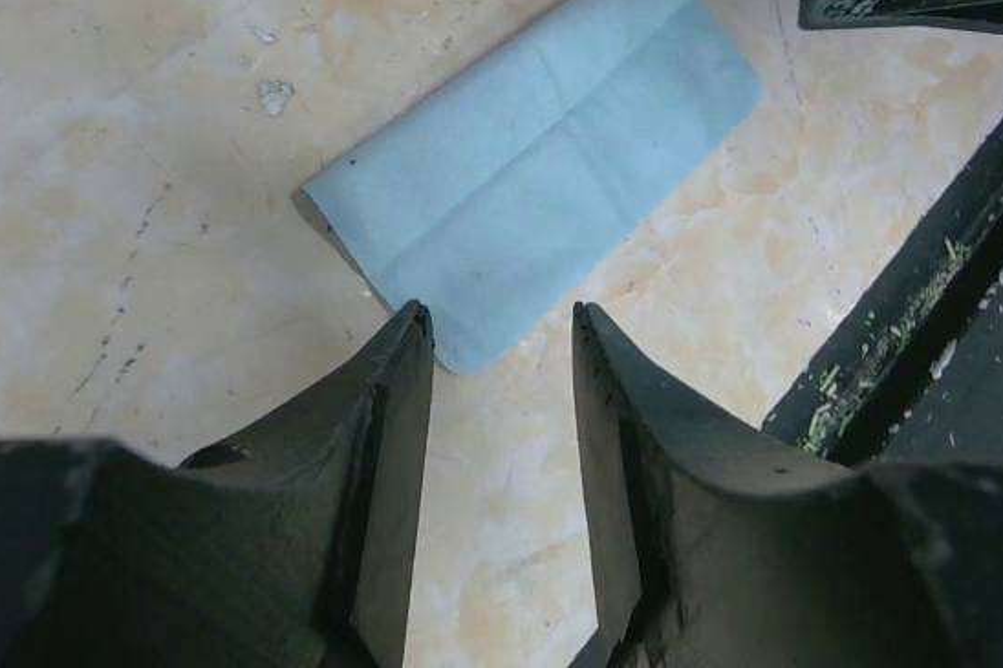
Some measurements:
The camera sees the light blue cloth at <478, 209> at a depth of 19.1 centimetres.
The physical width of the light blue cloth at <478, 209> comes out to 6.4 centimetres.
